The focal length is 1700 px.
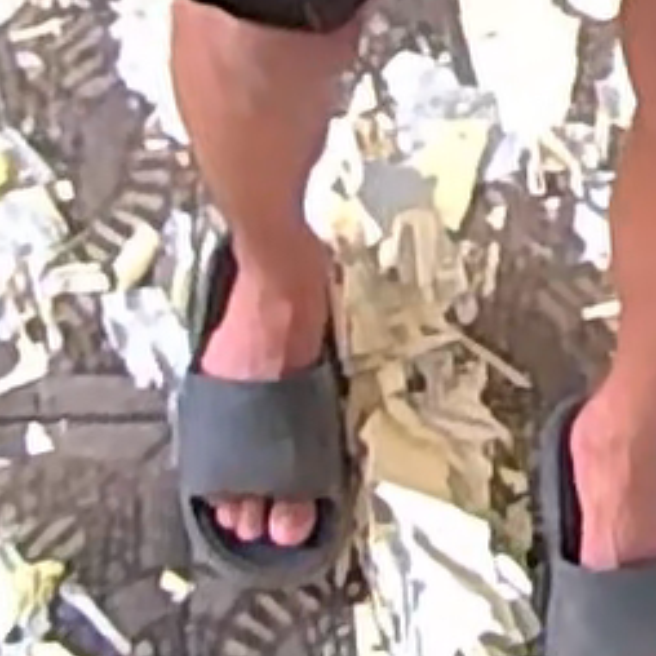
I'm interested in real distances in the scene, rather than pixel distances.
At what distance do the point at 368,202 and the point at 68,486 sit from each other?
0.967 feet

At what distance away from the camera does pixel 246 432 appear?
1.140m

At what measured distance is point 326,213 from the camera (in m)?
1.245

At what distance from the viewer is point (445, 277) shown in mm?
1236

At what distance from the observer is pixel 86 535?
1190 millimetres

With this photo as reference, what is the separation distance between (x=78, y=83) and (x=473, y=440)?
403mm

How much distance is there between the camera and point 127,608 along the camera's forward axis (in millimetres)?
1169

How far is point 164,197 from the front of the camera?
1272 mm

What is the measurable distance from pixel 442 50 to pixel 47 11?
0.984 ft

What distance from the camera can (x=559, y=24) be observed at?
1.307m

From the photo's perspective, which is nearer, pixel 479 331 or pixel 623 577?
pixel 623 577

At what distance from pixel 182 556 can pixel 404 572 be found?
0.155 metres

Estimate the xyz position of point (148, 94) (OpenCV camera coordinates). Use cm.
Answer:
(-13.3, -17.4, 129.9)

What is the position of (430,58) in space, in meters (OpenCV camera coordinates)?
(0.078, -0.204, 1.298)

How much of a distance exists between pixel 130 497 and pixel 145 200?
0.733 ft

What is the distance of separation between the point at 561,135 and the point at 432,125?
0.097 meters

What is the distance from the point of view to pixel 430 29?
129.9cm

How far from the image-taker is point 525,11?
1.311 meters

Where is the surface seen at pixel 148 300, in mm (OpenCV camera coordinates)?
(-128, -19, 1244)
